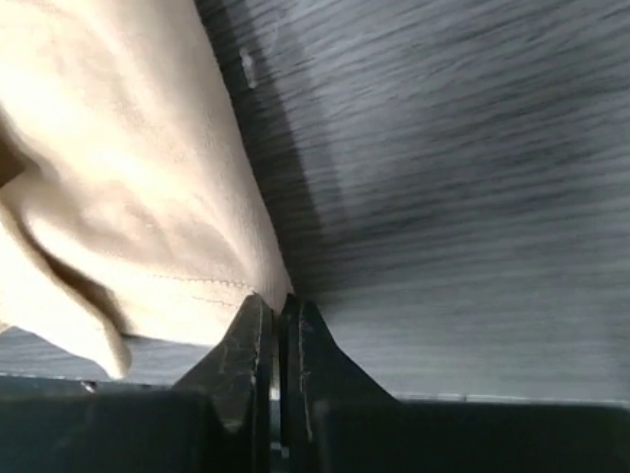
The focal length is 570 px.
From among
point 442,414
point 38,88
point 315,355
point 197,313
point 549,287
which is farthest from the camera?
point 197,313

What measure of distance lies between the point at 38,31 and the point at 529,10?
111 millimetres

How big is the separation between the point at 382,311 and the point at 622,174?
0.212ft

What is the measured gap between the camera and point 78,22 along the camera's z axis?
5.01 inches

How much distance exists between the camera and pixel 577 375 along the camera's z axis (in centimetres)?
12.6

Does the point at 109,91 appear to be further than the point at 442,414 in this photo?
Yes

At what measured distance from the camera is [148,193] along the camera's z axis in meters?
0.148

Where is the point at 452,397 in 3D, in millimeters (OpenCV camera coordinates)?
(36, 42, 148)

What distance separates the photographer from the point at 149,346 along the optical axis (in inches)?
7.91

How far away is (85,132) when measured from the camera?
143 millimetres

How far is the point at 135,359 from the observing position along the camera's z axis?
0.694 ft

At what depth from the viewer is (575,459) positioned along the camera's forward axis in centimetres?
3.2

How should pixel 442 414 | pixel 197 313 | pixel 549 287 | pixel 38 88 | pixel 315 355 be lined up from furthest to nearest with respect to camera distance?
1. pixel 197 313
2. pixel 38 88
3. pixel 549 287
4. pixel 315 355
5. pixel 442 414

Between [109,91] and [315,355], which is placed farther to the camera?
[109,91]

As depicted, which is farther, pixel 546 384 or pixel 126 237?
pixel 126 237

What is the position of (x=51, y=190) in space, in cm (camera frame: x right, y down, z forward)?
(-7.9, -1.4, 16.7)

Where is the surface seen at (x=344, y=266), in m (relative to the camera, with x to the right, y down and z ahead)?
(0.007, 0.008, 0.142)

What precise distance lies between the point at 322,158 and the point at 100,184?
2.67 inches

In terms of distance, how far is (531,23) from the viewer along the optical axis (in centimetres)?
9.5

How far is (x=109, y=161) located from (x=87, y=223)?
25 millimetres

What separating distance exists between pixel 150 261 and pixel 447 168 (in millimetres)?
86

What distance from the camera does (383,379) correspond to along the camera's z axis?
157 mm
